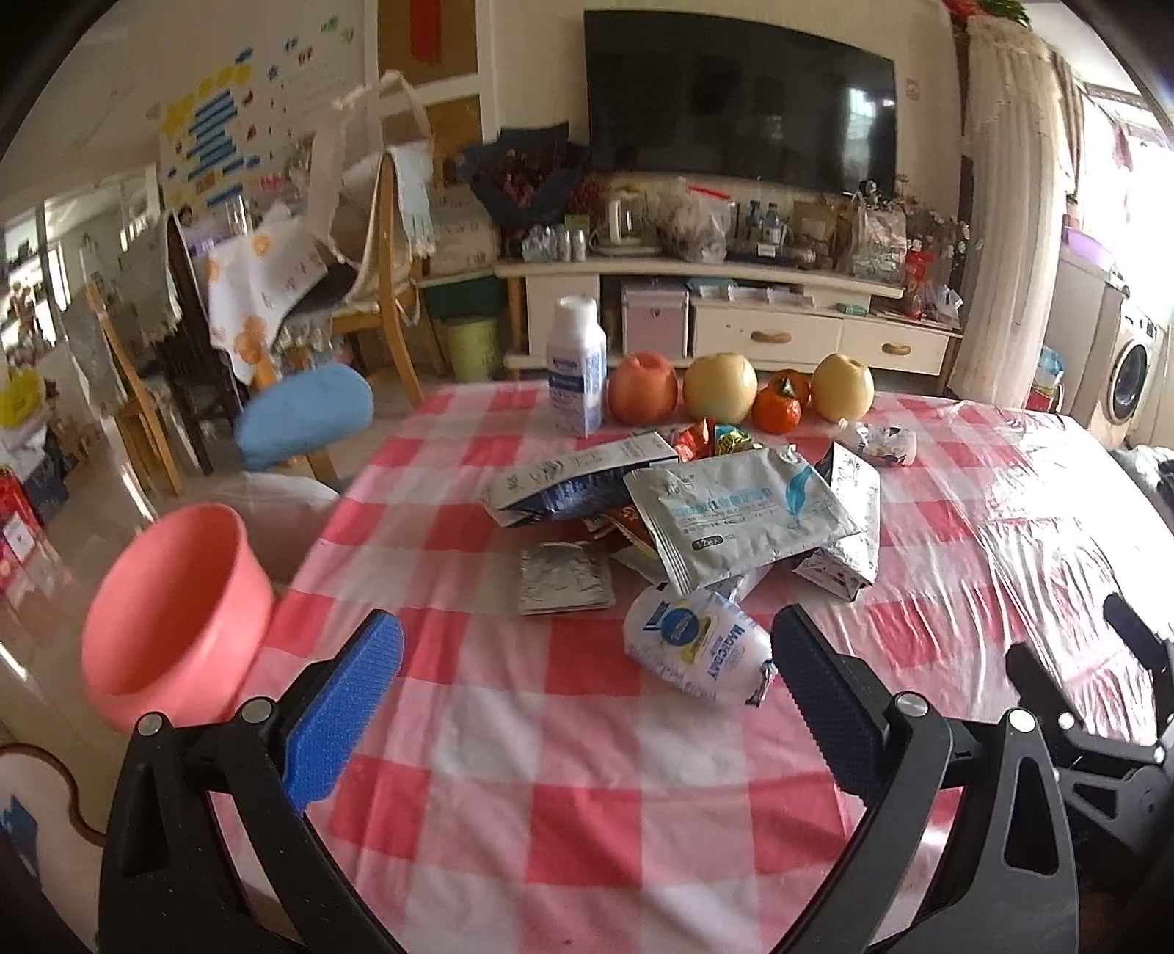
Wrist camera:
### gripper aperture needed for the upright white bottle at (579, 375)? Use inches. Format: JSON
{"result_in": 2.2}

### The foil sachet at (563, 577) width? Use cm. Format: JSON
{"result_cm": 6.0}

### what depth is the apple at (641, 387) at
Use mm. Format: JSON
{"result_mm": 439}

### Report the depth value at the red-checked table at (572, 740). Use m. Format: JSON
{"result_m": 0.214}

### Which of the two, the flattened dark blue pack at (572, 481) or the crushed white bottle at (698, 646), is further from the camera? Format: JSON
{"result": "flattened dark blue pack"}

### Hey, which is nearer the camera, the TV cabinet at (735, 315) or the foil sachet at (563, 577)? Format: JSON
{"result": "foil sachet"}

